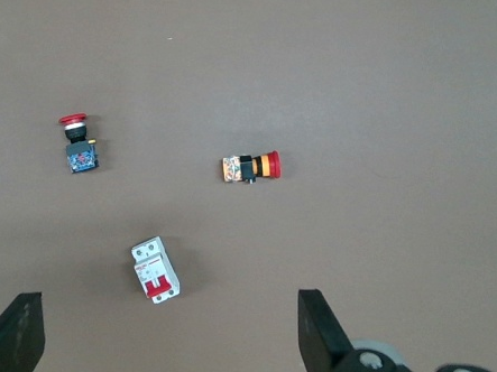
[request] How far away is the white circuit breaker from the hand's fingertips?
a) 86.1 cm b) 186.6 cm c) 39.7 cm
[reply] c
